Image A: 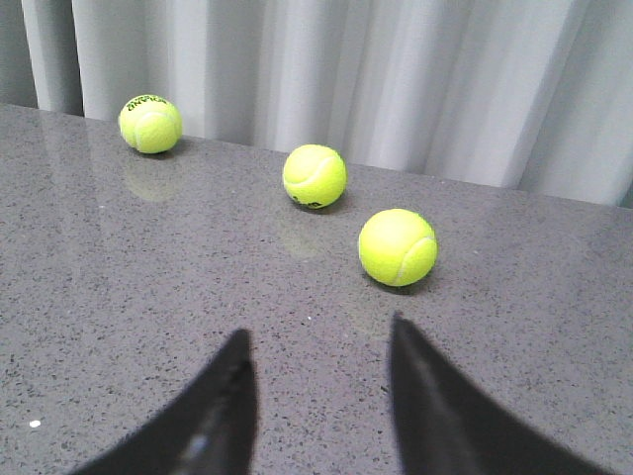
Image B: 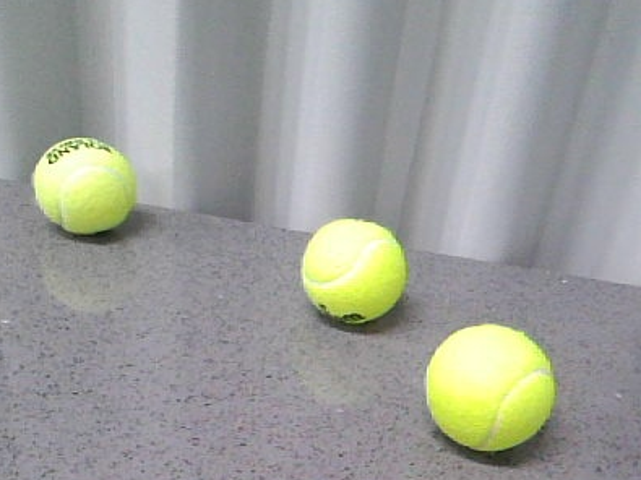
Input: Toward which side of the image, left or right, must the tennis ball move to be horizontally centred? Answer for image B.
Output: left
